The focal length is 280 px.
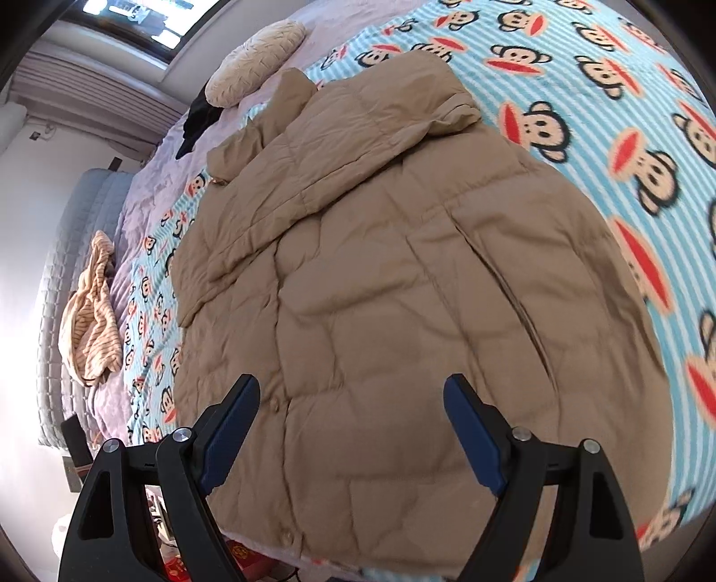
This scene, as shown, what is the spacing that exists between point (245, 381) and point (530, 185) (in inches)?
8.14

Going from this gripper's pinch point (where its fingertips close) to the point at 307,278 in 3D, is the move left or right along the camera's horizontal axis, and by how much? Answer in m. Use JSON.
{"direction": "left", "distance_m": 0.039}

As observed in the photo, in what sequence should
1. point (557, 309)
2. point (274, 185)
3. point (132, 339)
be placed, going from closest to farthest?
point (557, 309), point (274, 185), point (132, 339)

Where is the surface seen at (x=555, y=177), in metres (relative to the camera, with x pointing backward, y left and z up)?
(-0.137, -0.144, 0.091)

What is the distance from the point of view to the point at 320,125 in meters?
0.258

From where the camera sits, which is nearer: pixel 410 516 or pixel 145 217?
pixel 410 516

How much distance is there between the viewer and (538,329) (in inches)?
5.22

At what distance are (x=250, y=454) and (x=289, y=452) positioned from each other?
5.5cm

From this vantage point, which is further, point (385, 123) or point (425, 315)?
point (385, 123)

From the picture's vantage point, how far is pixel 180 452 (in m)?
0.061

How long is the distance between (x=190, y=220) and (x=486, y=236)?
61.6cm

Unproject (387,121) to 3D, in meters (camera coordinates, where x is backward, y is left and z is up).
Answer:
(-0.215, -0.035, 0.174)

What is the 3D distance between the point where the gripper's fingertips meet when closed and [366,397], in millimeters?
61

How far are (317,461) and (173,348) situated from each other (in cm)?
45.7

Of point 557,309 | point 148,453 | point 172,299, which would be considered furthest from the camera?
point 172,299

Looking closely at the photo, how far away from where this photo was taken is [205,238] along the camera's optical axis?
374 millimetres

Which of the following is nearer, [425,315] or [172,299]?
[425,315]

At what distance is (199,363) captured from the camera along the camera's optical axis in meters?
0.338

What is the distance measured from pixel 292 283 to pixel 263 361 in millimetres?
79

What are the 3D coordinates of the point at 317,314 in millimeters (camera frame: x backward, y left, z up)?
(-225, 27, -7)

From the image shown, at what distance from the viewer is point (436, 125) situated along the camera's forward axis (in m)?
0.184

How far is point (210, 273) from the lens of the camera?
34.6 cm

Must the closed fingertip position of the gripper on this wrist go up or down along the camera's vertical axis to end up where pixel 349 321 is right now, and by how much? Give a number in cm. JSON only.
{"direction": "up", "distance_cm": 2.5}

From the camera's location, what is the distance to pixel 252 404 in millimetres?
104

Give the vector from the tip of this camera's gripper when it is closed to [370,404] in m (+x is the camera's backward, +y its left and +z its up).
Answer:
(-0.051, -0.013, -0.030)

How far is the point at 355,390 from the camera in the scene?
190mm

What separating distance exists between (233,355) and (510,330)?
256 mm
